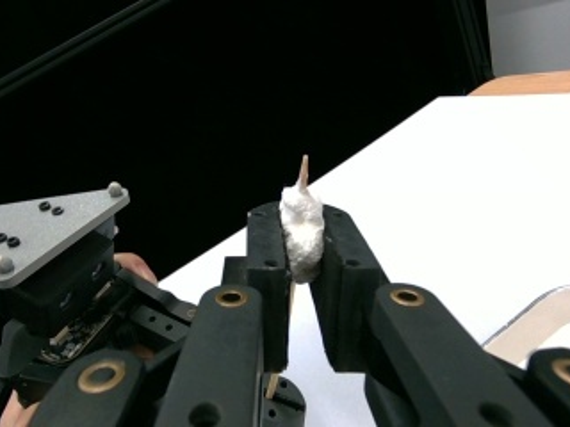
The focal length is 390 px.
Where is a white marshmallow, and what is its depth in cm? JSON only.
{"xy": [300, 233], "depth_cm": 9.8}
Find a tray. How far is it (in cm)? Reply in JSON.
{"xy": [569, 308], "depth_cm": 18.9}
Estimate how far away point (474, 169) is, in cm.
35.5
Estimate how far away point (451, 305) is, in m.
0.242
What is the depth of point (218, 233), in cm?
118.7
